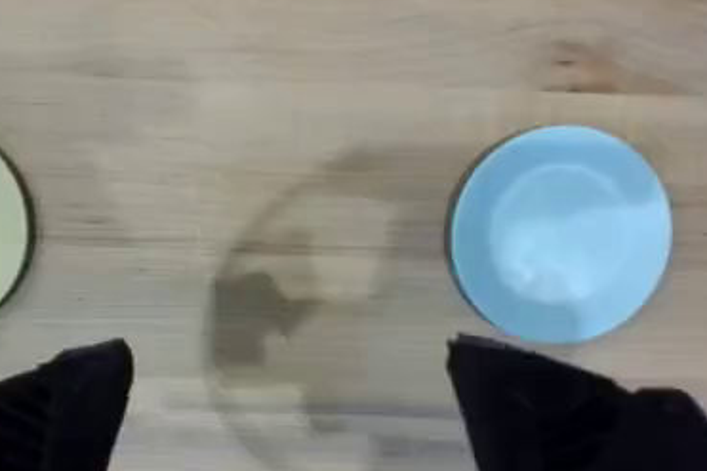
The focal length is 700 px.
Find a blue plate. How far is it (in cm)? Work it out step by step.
Pixel: (563, 208)
Edge pixels: (450, 234), (671, 234)
Apparent span = 671 - 450 = 221 px
Physical span ~ 11.5 cm
Depth = focal length * physical span / apparent span = 700 * 11.5 / 221 = 36.4 cm
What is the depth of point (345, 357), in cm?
38.7
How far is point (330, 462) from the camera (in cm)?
39.4
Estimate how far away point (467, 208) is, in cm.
36.9
